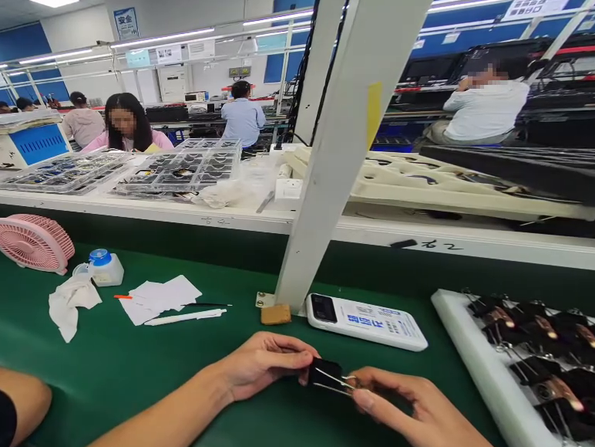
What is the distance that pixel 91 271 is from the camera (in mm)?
354

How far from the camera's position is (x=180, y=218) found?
35.4 centimetres

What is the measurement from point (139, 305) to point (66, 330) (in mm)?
137

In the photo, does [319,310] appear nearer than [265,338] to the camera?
No

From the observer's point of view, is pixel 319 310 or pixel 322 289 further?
pixel 322 289

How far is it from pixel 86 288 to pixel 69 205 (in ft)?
0.780

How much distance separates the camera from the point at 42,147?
465 mm

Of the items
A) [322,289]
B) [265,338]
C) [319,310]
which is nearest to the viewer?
[265,338]

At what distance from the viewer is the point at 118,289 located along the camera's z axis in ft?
1.385

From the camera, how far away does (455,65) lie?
118.38 inches

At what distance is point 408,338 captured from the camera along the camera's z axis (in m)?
0.487

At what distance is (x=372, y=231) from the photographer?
385 millimetres

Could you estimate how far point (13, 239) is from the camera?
1.071ft

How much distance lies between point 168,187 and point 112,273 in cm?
26.9

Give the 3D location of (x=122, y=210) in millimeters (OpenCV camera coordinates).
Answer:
(-280, -26, 339)

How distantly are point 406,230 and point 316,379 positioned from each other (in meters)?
0.249

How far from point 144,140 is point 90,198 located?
896 mm

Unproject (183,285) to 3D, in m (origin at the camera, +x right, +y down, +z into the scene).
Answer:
(-0.219, 0.174, 0.472)

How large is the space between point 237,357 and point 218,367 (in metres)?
0.030

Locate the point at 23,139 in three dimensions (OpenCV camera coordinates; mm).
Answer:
(-706, -303, 400)

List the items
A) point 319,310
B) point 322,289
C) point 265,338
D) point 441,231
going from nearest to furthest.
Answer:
1. point 265,338
2. point 441,231
3. point 319,310
4. point 322,289

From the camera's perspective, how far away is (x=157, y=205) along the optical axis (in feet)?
1.130
